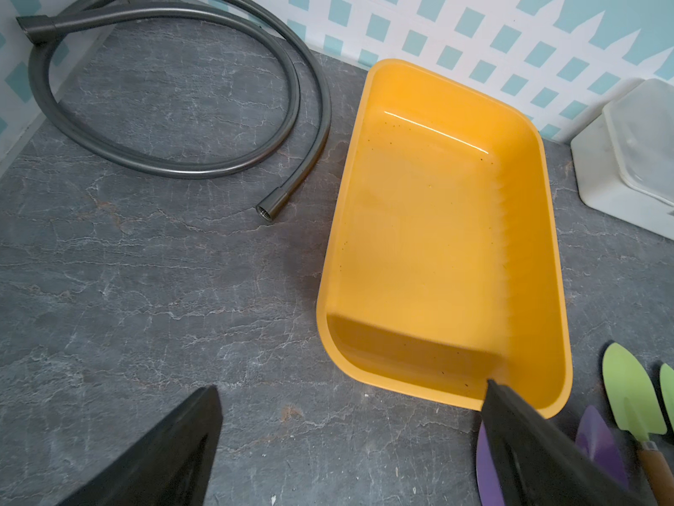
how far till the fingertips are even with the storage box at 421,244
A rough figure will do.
249 mm

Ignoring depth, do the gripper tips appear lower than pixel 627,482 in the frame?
no

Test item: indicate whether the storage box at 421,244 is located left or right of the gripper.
right

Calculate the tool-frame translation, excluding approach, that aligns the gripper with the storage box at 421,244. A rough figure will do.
91 mm right, 68 mm down

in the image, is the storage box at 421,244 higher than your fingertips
yes

